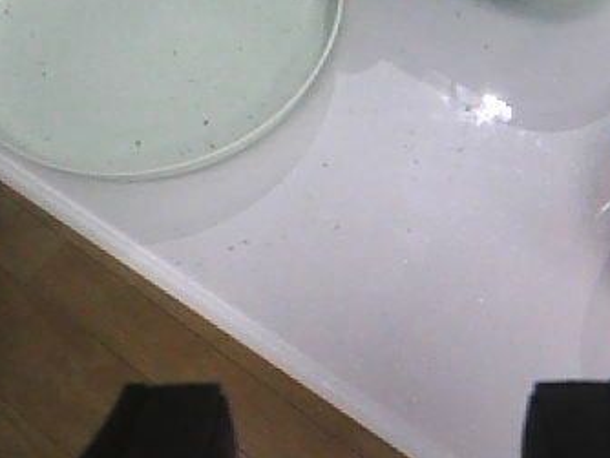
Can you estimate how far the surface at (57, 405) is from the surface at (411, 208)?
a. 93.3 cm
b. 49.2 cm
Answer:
a
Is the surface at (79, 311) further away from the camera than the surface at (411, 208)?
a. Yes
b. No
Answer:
a
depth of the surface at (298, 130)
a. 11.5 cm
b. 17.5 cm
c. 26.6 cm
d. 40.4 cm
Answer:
d
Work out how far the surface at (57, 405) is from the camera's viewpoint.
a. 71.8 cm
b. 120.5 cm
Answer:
b
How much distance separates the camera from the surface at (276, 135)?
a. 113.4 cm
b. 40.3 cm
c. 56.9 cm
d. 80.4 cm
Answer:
b
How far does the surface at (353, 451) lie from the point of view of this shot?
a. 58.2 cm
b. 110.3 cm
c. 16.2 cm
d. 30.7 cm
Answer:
b
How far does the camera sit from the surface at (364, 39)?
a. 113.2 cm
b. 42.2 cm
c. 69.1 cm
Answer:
b
